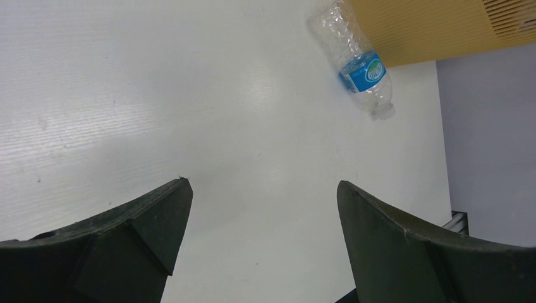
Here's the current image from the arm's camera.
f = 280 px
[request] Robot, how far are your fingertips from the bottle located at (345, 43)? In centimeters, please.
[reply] 36.0
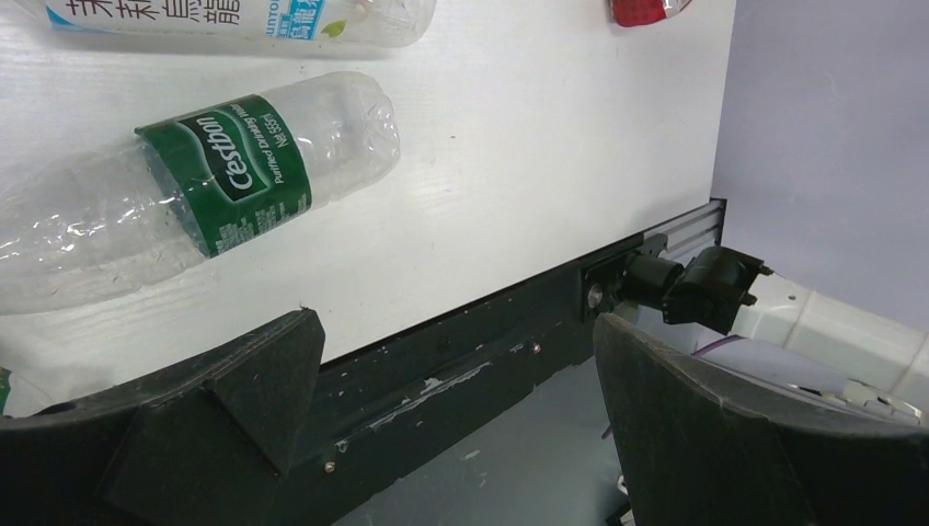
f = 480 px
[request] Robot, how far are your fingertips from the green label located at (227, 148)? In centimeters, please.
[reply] 13.9
